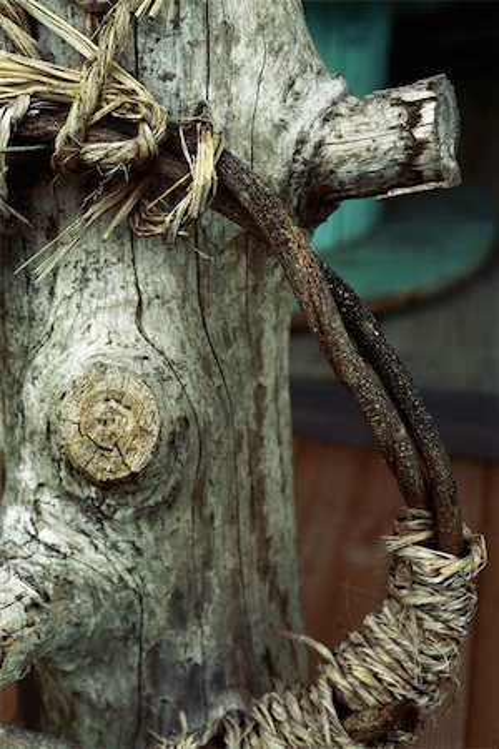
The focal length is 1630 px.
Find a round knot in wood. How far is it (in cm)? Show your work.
Location: (108, 423)
Opposite edges: (105, 365), (110, 481)
Size in the image = √((110 − 105)² + (481 − 365)²) = 116 px
Actual size ≈ 4.5 cm
Distance from the camera = focal length × actual size ÷ size in the image = 1630 × 4.5 ÷ 116 = 63.2 cm
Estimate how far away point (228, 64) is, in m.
0.635
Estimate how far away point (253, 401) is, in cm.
70.5
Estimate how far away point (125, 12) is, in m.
0.602
